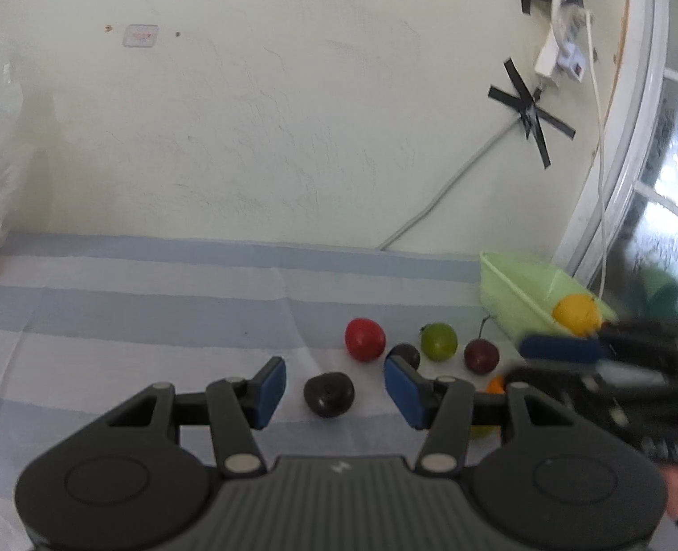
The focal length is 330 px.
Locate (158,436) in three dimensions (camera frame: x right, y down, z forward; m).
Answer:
(-0.042, 0.037, 0.063)

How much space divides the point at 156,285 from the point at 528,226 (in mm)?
564

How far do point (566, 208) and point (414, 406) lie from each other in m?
0.62

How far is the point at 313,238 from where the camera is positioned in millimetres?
393

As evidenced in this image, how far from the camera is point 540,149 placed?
0.43 m

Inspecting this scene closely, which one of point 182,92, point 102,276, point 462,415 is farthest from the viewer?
point 182,92

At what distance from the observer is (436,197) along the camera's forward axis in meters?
0.42

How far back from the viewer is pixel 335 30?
265mm

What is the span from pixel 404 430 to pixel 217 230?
0.28 m

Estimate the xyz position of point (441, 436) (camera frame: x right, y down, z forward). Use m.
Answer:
(0.023, 0.036, 0.067)

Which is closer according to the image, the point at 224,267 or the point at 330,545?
the point at 330,545

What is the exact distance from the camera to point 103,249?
0.27 metres

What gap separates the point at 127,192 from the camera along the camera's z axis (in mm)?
282

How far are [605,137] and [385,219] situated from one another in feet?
1.66

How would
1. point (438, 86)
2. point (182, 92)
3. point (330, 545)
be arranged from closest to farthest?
point (330, 545)
point (182, 92)
point (438, 86)

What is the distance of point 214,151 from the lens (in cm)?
29.7

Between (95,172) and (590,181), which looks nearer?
(95,172)

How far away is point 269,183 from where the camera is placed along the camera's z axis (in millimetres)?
337

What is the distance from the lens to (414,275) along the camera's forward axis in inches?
15.02

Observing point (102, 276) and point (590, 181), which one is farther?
point (590, 181)

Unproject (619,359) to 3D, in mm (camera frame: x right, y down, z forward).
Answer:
(164, 47, 137)

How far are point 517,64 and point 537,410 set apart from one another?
18.12 inches

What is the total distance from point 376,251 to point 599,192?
18.80 inches
